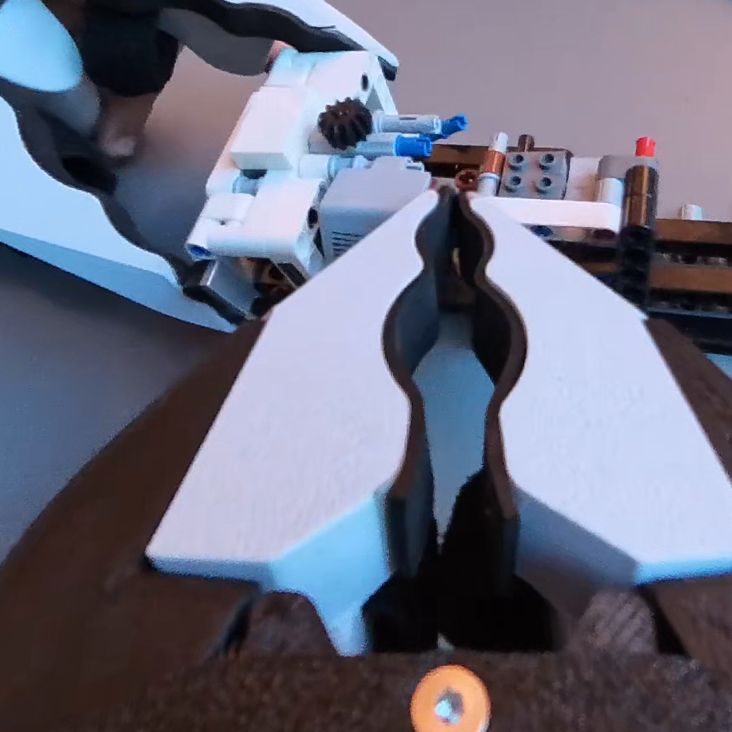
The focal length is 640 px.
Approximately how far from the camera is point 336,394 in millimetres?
86

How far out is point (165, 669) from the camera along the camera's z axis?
64 mm

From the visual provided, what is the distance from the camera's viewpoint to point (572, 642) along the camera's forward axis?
5.9 centimetres

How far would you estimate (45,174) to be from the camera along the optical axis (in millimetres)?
173

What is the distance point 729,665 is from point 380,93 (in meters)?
0.169

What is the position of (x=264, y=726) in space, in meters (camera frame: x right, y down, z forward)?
(-0.007, 0.026, 0.055)

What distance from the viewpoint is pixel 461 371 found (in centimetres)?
19.7

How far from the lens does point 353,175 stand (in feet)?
0.500

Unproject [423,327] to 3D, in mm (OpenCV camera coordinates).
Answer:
(10, -7, 105)

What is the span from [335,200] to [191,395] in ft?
0.246

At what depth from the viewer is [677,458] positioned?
0.237 ft

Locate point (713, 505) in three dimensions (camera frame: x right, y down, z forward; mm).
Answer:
(38, 15, 67)

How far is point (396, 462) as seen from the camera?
0.077 m

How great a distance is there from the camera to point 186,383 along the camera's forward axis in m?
0.090
